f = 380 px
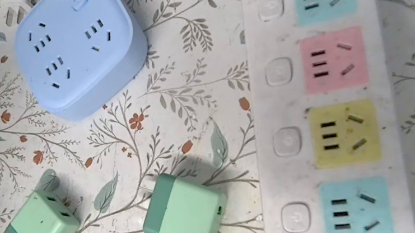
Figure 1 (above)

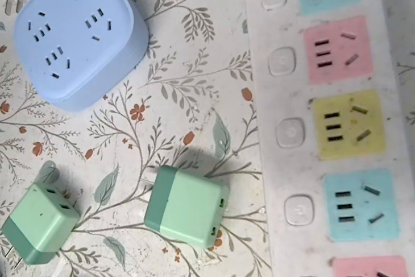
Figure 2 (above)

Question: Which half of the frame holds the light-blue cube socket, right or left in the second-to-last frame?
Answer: Left

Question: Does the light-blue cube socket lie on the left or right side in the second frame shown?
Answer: Left

